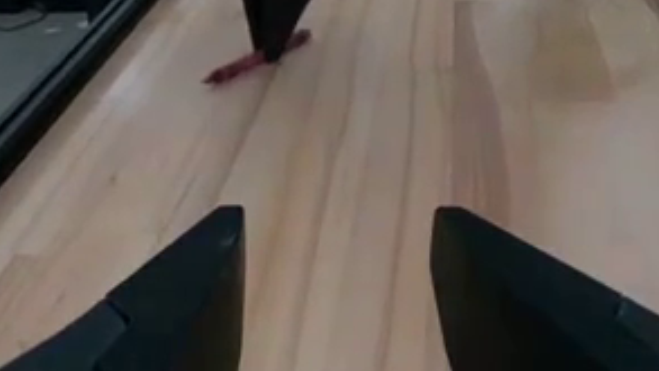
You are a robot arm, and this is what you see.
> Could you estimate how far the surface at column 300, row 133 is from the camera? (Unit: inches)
16.6in
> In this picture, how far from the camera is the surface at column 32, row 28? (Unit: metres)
2.756m
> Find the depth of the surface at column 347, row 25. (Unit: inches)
21.0in
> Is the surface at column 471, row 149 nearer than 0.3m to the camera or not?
No
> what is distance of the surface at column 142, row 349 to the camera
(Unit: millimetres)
64mm
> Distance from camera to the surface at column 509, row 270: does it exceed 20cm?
No
